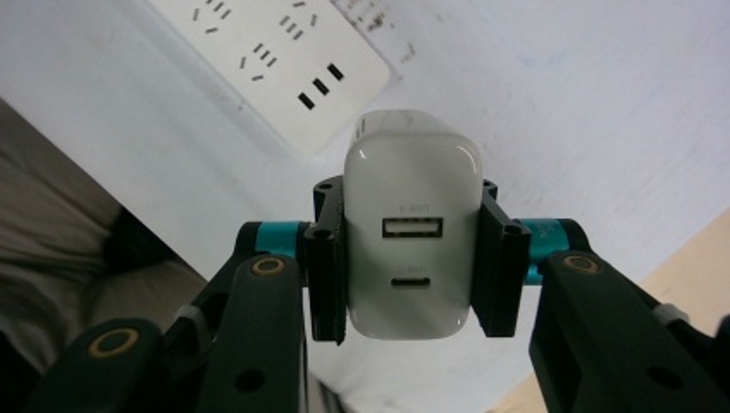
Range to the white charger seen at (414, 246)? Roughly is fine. 9 cm
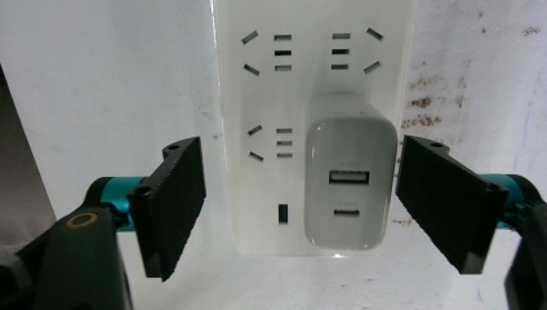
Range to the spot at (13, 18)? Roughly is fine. 15 cm
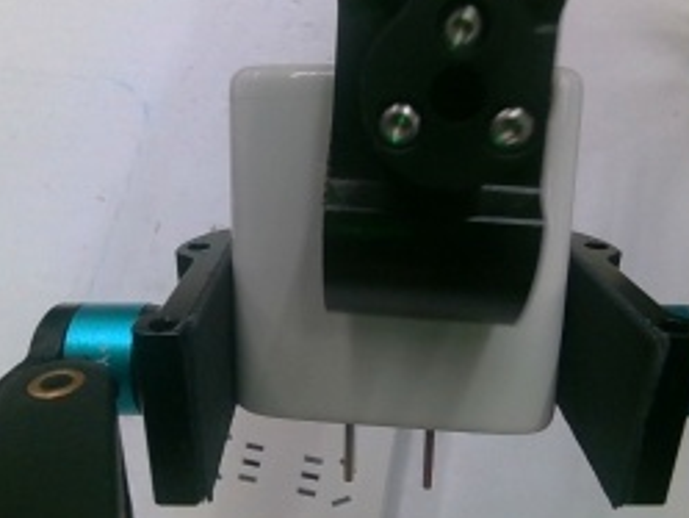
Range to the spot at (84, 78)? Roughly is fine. 36 cm
